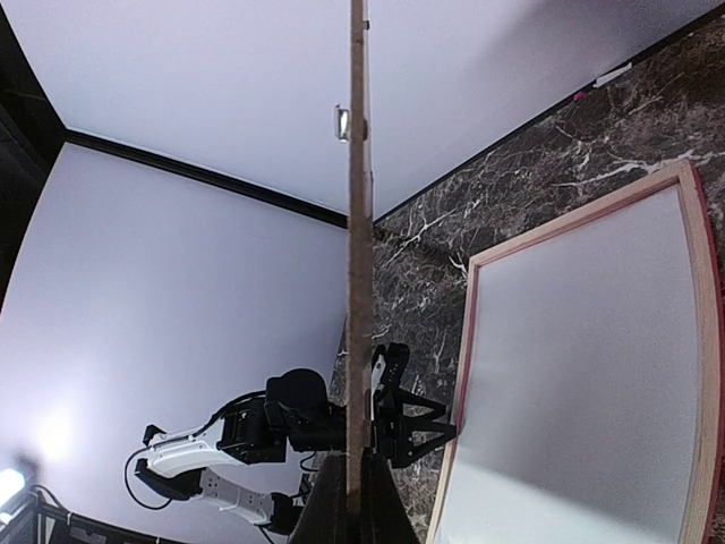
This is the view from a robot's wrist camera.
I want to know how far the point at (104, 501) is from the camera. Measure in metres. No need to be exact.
Close to 0.76 metres.
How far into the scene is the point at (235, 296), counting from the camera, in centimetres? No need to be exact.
It's 99 centimetres away.
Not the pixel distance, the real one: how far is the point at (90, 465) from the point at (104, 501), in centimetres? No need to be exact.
About 11 centimetres, straight-line.
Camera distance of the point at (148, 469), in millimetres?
Approximately 497 millimetres.
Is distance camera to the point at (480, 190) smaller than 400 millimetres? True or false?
false
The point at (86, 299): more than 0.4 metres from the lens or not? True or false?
true
